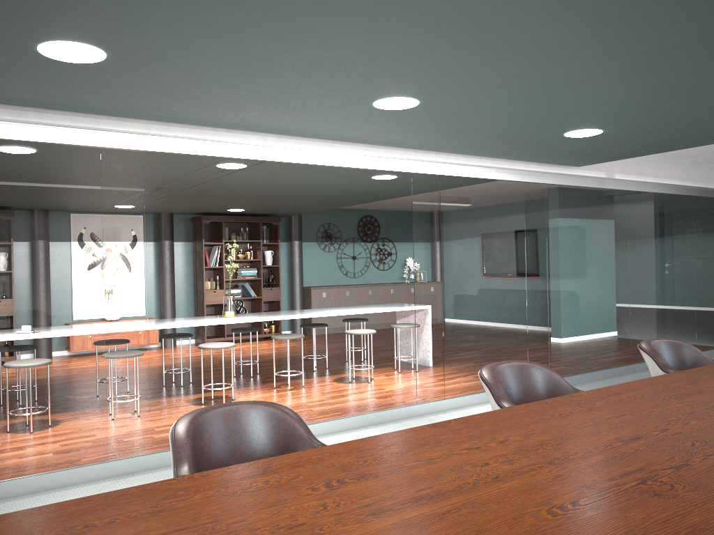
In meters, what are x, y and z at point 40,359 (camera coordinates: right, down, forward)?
(-1.70, 0.49, 3.33)

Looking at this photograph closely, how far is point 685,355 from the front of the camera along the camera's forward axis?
10.3 feet

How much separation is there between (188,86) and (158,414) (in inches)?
121

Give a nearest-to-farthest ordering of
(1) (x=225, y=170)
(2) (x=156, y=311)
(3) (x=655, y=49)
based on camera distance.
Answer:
(3) (x=655, y=49)
(1) (x=225, y=170)
(2) (x=156, y=311)

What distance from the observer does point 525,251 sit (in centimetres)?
546

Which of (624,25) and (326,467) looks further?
(624,25)

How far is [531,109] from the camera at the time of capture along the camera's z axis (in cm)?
350

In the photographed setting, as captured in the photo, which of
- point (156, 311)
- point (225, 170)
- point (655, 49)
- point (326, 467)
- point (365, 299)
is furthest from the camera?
point (365, 299)

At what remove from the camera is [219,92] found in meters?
3.02

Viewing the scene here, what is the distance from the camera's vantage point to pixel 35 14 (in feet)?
6.73

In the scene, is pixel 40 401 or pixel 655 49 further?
pixel 40 401

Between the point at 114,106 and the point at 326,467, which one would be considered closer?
the point at 326,467

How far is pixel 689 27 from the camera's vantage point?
231 centimetres

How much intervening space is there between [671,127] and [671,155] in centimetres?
234

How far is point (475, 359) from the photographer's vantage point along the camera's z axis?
5114 millimetres

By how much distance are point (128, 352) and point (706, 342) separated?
6.46 metres

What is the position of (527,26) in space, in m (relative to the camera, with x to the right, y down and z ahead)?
(0.62, -0.88, 2.26)

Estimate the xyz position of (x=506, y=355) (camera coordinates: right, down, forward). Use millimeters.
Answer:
(1286, 758, 5317)

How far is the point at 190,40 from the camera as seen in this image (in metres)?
2.32

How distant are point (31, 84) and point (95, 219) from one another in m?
0.88

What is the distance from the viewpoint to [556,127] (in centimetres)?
399

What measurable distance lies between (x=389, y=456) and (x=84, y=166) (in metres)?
2.73

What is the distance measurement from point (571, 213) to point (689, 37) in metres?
3.50
